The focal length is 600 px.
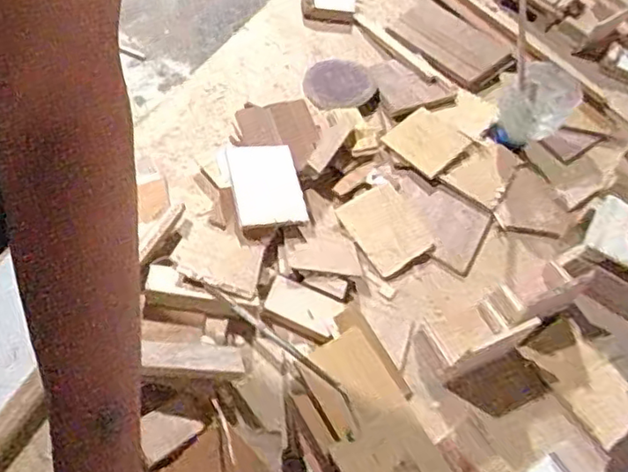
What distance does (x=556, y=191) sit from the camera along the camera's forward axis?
683 mm

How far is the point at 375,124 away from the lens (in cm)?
68.1

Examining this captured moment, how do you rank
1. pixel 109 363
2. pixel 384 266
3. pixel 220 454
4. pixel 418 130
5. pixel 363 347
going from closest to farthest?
pixel 109 363
pixel 220 454
pixel 363 347
pixel 384 266
pixel 418 130

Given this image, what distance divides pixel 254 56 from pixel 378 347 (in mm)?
367

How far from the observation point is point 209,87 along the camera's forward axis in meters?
0.673

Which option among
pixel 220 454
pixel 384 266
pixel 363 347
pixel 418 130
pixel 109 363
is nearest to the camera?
pixel 109 363

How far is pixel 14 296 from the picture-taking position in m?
0.513

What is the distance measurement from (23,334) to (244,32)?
439mm

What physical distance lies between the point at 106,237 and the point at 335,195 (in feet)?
1.119

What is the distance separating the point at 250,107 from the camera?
64.0 centimetres

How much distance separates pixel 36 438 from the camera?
1.554ft

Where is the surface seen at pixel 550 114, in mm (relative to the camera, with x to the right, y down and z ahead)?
(236, -126, 646)

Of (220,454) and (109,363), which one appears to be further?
(220,454)

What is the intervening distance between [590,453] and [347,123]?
1.187 ft

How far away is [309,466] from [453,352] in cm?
16.1

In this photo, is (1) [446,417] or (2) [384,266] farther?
(2) [384,266]

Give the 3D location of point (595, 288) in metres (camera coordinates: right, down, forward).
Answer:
(0.249, 0.043, 0.602)

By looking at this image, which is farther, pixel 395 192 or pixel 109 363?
pixel 395 192

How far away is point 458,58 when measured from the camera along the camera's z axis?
0.737 m

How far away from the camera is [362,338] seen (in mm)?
547

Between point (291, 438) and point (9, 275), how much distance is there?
0.283 meters

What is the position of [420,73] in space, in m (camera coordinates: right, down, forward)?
(0.123, -0.192, 0.717)

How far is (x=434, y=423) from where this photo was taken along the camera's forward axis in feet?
1.771
